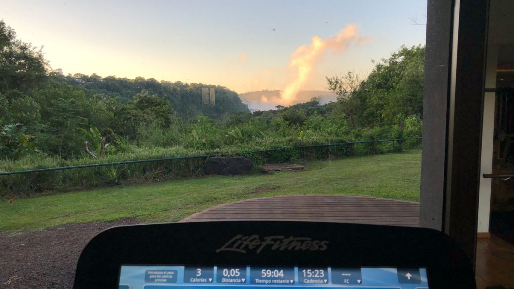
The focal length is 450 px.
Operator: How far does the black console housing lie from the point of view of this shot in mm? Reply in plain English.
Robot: In camera coordinates, the black console housing has a depth of 633mm.
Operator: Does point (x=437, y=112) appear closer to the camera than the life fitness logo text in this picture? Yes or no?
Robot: no
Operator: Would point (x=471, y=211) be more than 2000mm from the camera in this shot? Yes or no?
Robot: no
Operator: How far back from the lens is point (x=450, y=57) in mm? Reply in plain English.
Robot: The camera sees point (x=450, y=57) at a depth of 896mm.
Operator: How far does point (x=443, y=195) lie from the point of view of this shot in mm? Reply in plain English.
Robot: From the lens, point (x=443, y=195) is about 940mm away.
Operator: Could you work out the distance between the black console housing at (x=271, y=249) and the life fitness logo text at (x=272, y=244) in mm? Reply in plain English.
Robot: The straight-line distance between the black console housing at (x=271, y=249) and the life fitness logo text at (x=272, y=244) is 7mm.
